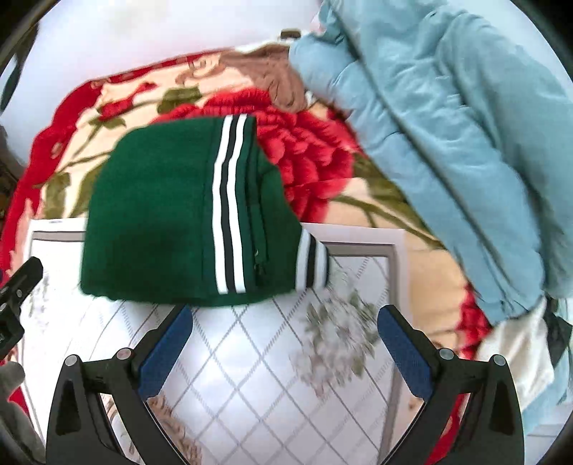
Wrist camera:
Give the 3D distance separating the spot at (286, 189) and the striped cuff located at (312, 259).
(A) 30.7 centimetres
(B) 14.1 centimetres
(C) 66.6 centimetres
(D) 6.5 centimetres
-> B
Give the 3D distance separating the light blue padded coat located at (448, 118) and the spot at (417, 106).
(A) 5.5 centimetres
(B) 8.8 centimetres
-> A
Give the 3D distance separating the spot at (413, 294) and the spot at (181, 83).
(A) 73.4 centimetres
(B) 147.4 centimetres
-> A
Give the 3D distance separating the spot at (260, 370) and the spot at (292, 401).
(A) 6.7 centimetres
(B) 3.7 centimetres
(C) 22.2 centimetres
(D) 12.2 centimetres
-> A
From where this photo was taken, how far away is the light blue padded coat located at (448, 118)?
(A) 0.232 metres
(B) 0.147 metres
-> A
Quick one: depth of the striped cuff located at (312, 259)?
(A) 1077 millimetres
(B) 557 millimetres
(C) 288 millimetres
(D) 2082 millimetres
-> C
